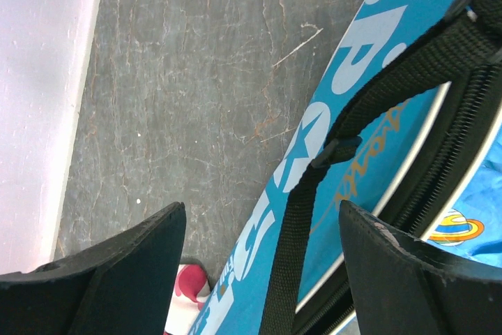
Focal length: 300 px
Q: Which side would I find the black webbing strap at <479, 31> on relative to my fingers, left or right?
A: right
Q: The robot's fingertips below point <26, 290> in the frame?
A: no
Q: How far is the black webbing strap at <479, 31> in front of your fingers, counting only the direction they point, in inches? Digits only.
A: 0.6
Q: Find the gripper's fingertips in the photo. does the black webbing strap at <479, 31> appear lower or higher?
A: higher
